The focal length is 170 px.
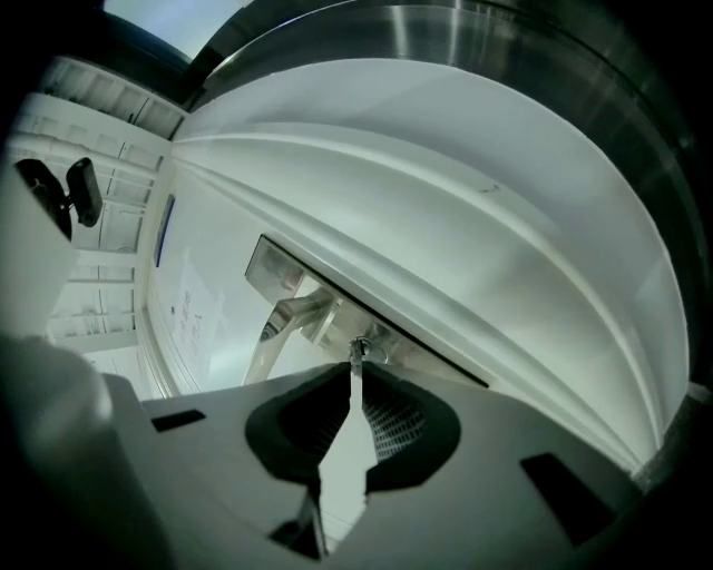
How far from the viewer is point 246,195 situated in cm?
18.7

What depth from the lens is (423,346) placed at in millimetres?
147

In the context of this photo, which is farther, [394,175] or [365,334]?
[365,334]

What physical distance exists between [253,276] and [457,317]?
25.0cm

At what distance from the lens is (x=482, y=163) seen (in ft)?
0.34

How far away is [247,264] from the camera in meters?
0.23

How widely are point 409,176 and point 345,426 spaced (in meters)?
0.28

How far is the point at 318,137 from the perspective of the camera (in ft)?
0.42

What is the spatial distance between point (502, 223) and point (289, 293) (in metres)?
0.21

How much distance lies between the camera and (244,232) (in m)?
0.23

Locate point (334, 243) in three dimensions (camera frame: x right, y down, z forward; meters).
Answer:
(-0.020, -0.035, 0.144)

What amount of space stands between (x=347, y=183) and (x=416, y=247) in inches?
3.00

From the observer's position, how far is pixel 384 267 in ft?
0.43

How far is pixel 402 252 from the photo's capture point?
12.0 centimetres

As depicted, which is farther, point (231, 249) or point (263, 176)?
point (231, 249)

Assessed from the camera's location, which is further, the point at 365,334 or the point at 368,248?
the point at 365,334

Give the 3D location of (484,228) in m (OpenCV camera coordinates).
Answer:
(0.083, -0.035, 0.092)

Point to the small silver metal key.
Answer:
[358, 350]
